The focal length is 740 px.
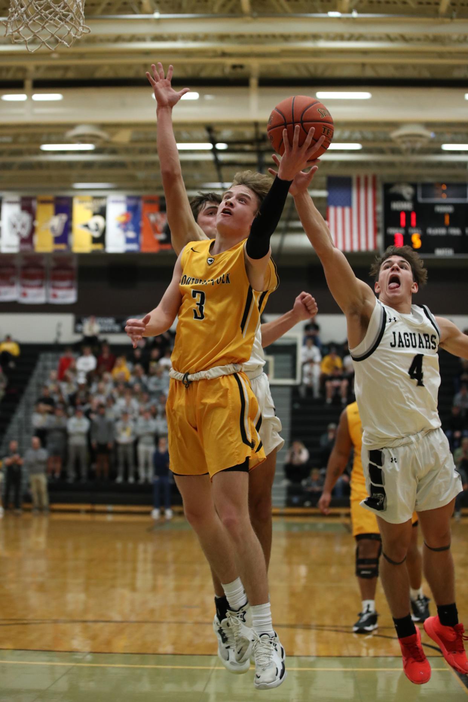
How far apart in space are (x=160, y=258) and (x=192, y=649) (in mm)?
18231

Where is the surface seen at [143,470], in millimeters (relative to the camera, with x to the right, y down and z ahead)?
(-2120, 2803, 17328)

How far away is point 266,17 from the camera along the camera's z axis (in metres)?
10.9

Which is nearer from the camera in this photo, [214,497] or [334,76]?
[214,497]

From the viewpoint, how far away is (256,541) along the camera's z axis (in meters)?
3.87

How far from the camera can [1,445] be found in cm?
1984

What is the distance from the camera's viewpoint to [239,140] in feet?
46.8

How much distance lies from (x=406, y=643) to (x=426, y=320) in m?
1.96

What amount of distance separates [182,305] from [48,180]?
18.2m

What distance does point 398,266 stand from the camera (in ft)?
15.5

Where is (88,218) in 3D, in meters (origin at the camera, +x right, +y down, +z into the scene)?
(-3.29, -3.00, 16.73)

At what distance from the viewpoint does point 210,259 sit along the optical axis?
13.6 feet

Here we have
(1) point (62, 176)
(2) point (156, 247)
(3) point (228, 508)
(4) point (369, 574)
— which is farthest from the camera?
(1) point (62, 176)

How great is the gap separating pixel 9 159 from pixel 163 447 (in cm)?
775

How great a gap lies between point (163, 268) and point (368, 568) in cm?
1756

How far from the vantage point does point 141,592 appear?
8.25m

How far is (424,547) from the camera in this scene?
14.9ft

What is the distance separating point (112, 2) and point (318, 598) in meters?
9.48

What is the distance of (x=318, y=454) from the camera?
1883 cm

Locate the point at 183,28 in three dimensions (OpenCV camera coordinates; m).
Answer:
(-0.75, -4.75, 10.91)

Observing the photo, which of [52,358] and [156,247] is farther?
[52,358]

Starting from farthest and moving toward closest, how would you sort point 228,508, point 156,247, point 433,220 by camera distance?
point 156,247, point 433,220, point 228,508

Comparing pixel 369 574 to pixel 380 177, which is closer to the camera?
pixel 369 574
